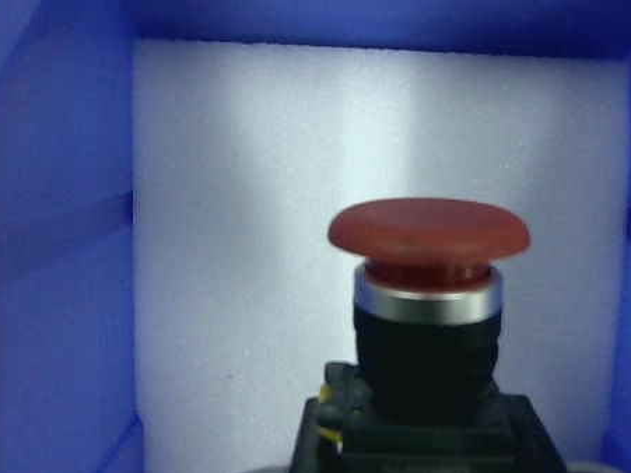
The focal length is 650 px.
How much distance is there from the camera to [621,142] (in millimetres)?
221

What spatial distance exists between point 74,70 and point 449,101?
0.120 meters

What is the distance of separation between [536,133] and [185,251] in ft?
0.431

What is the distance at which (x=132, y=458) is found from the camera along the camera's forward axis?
9.37 inches

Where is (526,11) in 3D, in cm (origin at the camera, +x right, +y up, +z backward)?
(6.6, 7.1, -19.7)

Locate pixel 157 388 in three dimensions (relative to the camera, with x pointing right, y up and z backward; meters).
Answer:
(-0.057, -0.055, -0.245)

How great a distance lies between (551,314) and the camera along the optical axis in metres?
0.233

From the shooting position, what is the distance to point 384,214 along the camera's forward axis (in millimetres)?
134

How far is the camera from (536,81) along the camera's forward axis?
220 mm

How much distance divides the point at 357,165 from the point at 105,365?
10.6cm

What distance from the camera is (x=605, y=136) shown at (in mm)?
221

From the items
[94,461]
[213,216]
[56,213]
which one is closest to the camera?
[56,213]

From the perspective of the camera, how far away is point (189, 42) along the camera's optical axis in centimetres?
22.6

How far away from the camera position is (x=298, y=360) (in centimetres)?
24.1

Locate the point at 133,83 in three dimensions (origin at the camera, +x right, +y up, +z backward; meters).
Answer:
(-0.063, 0.053, -0.228)

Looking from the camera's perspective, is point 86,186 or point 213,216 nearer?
point 86,186

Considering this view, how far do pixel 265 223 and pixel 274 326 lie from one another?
3.8 centimetres

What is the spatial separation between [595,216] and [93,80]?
0.172 m

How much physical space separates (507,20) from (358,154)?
67 mm

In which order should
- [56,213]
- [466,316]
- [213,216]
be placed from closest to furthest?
[466,316], [56,213], [213,216]

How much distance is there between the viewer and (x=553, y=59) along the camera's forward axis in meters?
0.219

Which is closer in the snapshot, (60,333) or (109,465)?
(60,333)

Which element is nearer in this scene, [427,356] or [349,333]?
[427,356]
